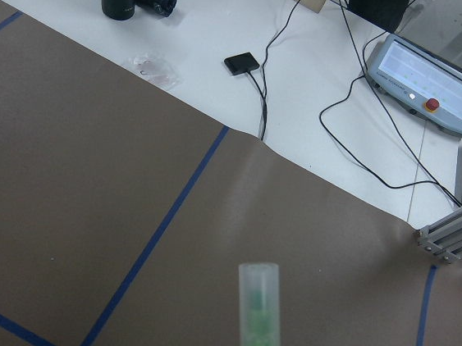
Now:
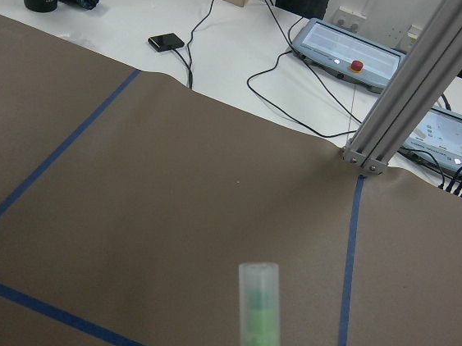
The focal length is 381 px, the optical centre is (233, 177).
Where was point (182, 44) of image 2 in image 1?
[257, 66]
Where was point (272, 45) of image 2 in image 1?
[345, 66]
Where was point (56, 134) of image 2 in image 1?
[155, 211]
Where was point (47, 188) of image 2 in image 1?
[152, 277]
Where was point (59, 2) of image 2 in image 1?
[136, 7]
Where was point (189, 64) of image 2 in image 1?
[263, 92]
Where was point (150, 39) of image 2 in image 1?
[226, 60]
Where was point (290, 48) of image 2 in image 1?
[364, 72]
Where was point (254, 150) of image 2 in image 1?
[335, 231]
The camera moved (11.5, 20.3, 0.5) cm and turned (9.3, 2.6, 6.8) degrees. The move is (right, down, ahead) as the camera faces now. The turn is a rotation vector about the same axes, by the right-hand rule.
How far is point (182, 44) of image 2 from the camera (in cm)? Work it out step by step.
Same point in image 1: (257, 66)
Lens distortion: small
Without the rotation = (257, 66) rotated by (-9.3, -2.6, -6.8) degrees = (230, 130)
Parallax in y = 130 - 44 = 86 px
Pixels from centre = 130 - 177 = -47 px
Depth = (focal length * move down - pixels from centre * move ahead) / parallax = (381 * 20.3 - (-47) * 0.5) / 86 = (7734.3 - (-23.5)) / 86 = 7757.8 / 86 = 90.2 cm
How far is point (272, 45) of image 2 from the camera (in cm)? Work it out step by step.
Same point in image 1: (345, 66)
Lens distortion: small
Without the rotation = (345, 66) rotated by (-9.3, -2.6, -6.8) degrees = (313, 121)
Parallax in y = 121 - 45 = 76 px
Pixels from centre = 121 - 177 = -56 px
Depth = (focal length * move down - pixels from centre * move ahead) / parallax = (381 * 20.3 - (-56) * 0.5) / 76 = (7734.3 - (-28)) / 76 = 7762.3 / 76 = 102.1 cm
